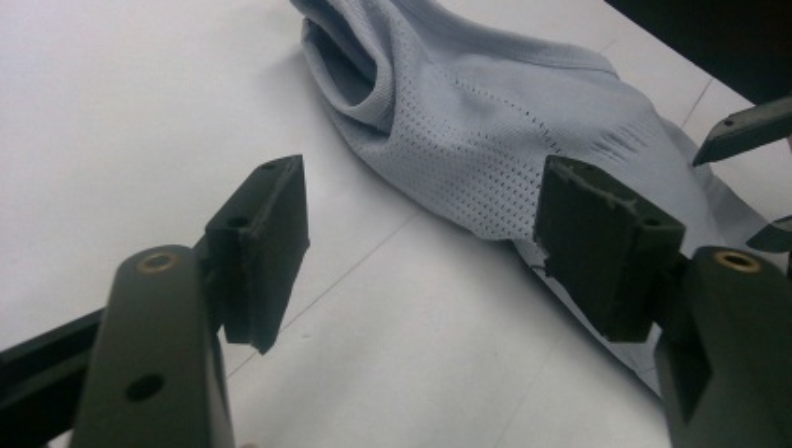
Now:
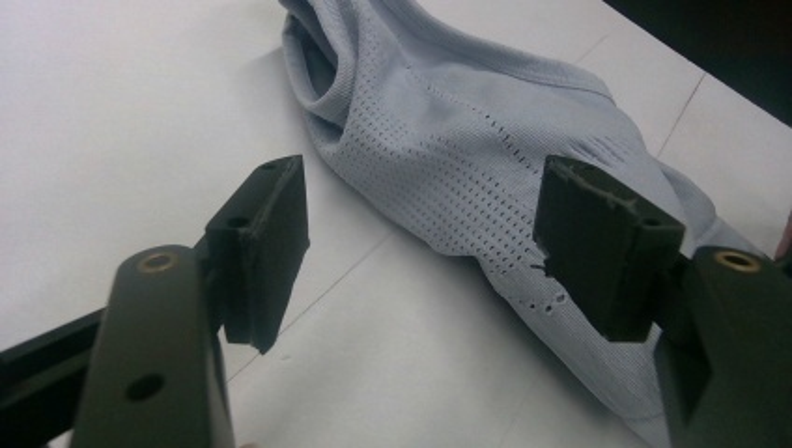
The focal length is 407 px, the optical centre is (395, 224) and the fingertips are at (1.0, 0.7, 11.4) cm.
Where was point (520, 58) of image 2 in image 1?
[533, 45]
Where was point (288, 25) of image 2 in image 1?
[307, 31]
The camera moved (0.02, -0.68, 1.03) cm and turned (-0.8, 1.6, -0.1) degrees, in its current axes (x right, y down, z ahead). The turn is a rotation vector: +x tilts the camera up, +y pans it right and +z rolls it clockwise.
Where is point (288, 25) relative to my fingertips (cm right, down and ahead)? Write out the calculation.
Match in image 1: (307, 31)
Lens distortion: small
Without the rotation = (307, 31) rotated by (0.8, -1.6, 0.1) degrees = (295, 23)
Parallax in x = 295 − 288 = 7 px, too small to triangulate
Depth by eye ≈ 21.9 cm
Right of the camera = (x − centre x) × depth / focal length = (288 − 395) × 21.9 / 407 = -5.8 cm
Down from the camera = (y − centre y) × depth / focal length = (25 − 224) × 21.9 / 407 = -10.7 cm
Offset = (right, down, depth) − fingertips = (-5.8, -10.7, 21.9) − (1.0, 0.7, 11.4) = (-6.8, -11.4, 10.5) cm
If I closed now, would that point be between the fingertips? no
